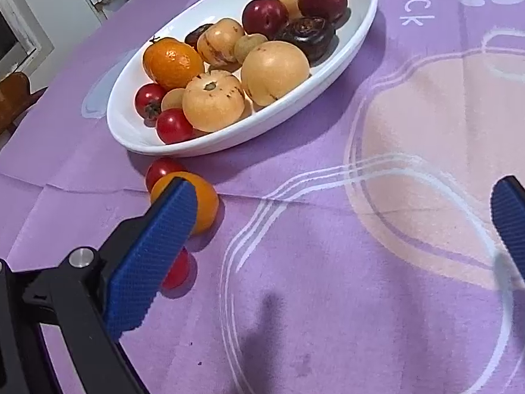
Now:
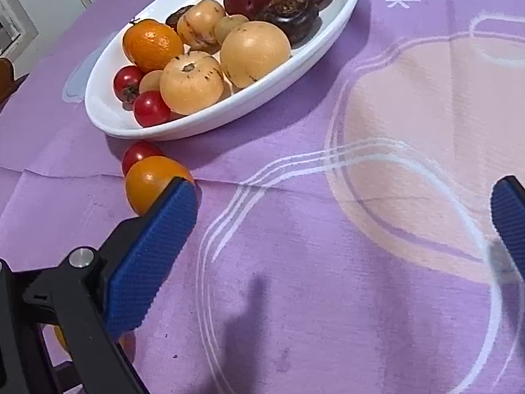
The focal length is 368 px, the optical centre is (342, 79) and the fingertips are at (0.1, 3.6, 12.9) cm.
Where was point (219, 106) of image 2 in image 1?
[241, 124]
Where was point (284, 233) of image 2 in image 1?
[305, 245]
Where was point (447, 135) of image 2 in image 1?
[460, 149]
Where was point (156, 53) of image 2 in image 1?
[176, 71]
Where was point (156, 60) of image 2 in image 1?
[177, 78]
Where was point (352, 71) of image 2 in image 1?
[369, 89]
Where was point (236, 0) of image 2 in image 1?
[254, 20]
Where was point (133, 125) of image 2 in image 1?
[156, 142]
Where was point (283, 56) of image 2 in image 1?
[302, 75]
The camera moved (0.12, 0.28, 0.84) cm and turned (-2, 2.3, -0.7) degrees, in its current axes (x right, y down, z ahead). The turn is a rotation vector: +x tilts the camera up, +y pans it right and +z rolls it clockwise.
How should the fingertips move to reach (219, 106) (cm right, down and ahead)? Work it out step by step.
In image 1: (241, 124)
Lens distortion: small
Corrected for the turn = (241, 124) rotated by (2, -2.3, 0.7) degrees = (225, 110)
Disparity in x = 225 - 219 = 6 px, too small to triangulate
Depth: about 19.0 cm
Right of the camera: about -6.6 cm
Down from the camera: about 1.5 cm
Offset = (right, down, depth) - fingertips = (-6.6, 1.5, 19.0) - (0.1, 3.6, 12.9) = (-6.7, -2.1, 6.1) cm
Would the fingertips close on that exact spot? no
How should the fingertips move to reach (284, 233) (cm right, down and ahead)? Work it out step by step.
In image 1: (305, 245)
Lens distortion: too large to triangulate
Depth: about 16.2 cm
Right of the camera: about -2.8 cm
Down from the camera: about 7.3 cm
Offset = (right, down, depth) - fingertips = (-2.8, 7.3, 16.2) - (0.1, 3.6, 12.9) = (-2.9, 3.7, 3.3) cm
Would the fingertips close on that exact spot? no
